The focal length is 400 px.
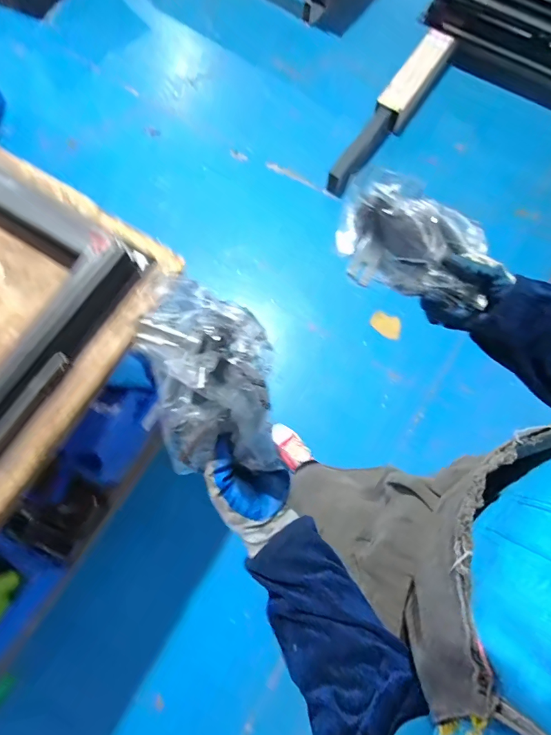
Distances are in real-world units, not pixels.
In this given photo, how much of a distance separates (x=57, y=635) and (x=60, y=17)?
2.38 metres

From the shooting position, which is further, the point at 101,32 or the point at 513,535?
the point at 101,32

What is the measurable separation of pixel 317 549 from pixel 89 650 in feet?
3.89

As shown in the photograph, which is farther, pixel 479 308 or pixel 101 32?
pixel 101 32

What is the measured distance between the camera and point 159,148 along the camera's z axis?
1571mm

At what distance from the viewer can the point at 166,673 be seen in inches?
61.04

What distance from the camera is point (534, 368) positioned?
431mm

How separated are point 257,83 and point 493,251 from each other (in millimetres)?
1278

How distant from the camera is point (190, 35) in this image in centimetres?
175.2

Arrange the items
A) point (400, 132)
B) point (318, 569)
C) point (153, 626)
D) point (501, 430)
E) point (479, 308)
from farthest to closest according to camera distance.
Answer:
point (400, 132)
point (153, 626)
point (501, 430)
point (479, 308)
point (318, 569)

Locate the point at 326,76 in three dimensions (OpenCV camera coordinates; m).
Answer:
(0.247, -1.416, 1.927)

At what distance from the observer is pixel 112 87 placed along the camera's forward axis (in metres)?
1.74

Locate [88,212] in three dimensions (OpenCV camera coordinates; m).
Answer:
(-0.318, -0.263, 0.674)

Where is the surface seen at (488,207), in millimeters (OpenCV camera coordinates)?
(931, -697, 1726)

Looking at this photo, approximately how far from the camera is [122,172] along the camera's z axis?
1570 millimetres

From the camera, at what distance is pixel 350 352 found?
4.791 feet

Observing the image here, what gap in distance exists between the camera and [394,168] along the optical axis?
1663mm

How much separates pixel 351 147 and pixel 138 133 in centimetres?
84.8

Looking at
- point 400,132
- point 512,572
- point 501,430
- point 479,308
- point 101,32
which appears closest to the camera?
point 512,572

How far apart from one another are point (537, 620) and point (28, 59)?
2392 millimetres

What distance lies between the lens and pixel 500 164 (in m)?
1.70

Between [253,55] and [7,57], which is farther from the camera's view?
[253,55]

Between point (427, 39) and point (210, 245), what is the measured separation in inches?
51.99
